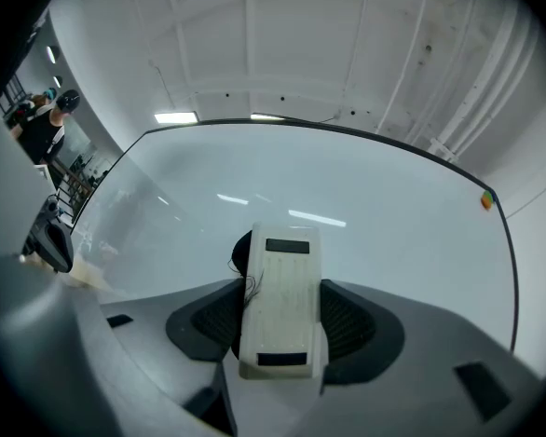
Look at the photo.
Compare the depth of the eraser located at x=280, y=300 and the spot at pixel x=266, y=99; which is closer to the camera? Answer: The eraser located at x=280, y=300
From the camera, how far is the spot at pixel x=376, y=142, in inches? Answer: 7.7in
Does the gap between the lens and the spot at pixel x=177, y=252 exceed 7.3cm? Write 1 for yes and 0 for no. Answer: 1
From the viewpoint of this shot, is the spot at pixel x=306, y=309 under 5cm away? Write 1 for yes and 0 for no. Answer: 0
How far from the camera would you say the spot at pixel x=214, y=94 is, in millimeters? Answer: 2066mm
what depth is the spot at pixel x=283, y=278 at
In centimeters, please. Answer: 8.9cm
